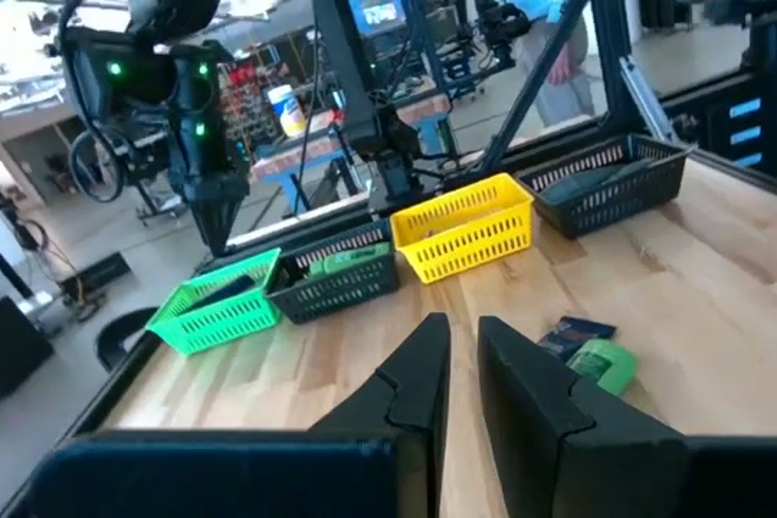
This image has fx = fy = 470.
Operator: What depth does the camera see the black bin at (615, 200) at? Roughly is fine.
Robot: 19 inches
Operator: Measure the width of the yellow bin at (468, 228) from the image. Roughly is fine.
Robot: 6 inches
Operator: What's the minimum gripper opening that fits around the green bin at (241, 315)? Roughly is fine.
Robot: 6 inches
